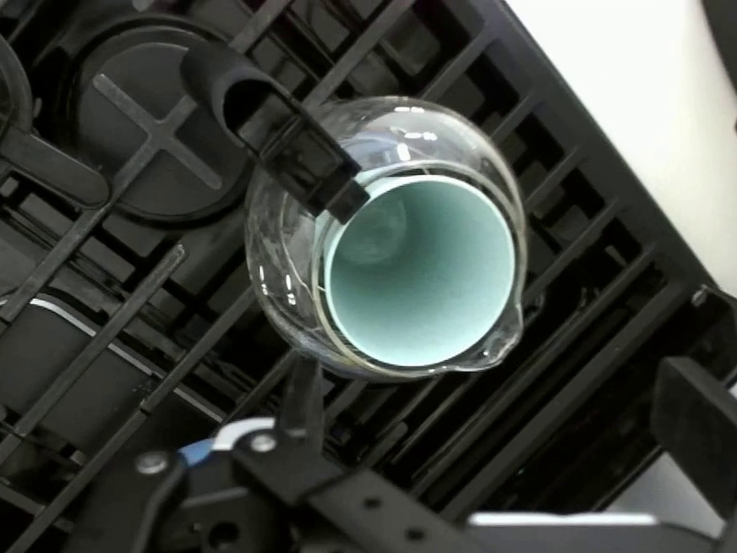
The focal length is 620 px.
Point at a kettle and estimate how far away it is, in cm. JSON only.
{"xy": [277, 246], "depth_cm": 31.1}
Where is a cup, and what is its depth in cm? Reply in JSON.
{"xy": [421, 271], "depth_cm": 32.0}
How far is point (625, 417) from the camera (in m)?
0.51
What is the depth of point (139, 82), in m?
0.37
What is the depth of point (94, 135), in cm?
38.0
